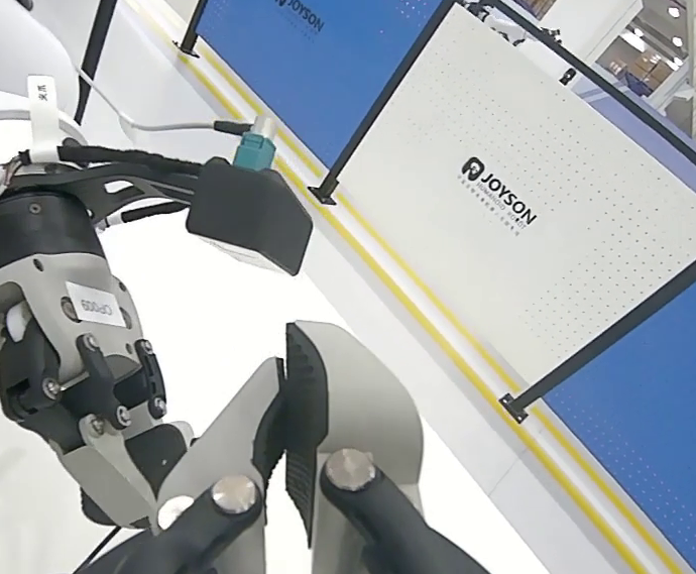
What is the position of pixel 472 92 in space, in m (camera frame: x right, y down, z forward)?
(0.423, -0.667, 1.773)

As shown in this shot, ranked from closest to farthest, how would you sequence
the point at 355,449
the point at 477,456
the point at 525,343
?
the point at 355,449
the point at 477,456
the point at 525,343

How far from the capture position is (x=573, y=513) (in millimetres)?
1780

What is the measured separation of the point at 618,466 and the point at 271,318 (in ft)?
5.610

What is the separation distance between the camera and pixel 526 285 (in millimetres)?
1781

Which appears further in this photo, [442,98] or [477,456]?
[442,98]

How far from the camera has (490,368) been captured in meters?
1.891

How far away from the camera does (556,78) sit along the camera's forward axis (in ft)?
5.455

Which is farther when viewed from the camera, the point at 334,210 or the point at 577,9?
the point at 577,9

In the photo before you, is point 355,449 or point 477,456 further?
point 477,456

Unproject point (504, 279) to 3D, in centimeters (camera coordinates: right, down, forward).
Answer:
(55.2, -1.7, 181.0)

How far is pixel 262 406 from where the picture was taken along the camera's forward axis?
0.351 ft

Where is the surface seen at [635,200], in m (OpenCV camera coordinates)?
(0.889, -0.264, 1.596)

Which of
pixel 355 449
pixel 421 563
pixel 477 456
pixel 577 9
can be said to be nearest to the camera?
pixel 421 563

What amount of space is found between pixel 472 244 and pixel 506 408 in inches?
24.34

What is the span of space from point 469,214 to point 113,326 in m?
1.724

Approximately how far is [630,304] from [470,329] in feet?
1.742

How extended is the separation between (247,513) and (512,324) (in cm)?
185.0

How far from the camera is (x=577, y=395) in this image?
69.87 inches

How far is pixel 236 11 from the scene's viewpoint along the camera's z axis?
2.109 metres

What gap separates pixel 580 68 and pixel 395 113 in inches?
24.70

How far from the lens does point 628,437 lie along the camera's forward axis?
1731 millimetres

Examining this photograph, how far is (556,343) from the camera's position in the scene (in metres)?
1.763
